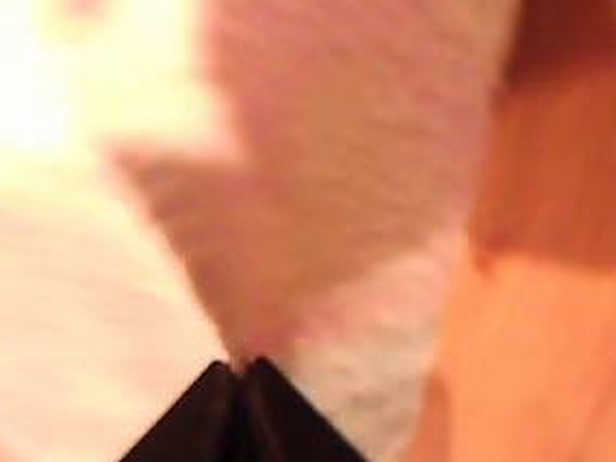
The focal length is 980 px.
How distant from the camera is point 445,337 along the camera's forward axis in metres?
0.173

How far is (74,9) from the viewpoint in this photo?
6.08 inches

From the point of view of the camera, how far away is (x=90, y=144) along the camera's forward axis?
0.526 feet

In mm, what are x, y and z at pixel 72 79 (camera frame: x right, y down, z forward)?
(-39, -25, 158)

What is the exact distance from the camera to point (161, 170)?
0.161 meters

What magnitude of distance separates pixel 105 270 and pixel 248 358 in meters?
0.029

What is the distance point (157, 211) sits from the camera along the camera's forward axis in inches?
6.44

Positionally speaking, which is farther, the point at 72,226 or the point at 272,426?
the point at 72,226

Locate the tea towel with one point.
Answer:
(322,79)

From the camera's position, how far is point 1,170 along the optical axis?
16.2 centimetres

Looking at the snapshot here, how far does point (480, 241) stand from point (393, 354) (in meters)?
0.024

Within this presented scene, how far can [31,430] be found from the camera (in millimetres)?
178

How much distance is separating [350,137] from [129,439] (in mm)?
69

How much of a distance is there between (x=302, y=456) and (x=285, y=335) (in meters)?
0.066

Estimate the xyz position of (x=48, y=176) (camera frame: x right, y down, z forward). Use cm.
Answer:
(-4.4, -0.9, 16.2)

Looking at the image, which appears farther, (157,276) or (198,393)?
(157,276)

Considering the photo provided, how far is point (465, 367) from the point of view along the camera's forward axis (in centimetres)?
17.5

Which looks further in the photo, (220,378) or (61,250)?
(61,250)
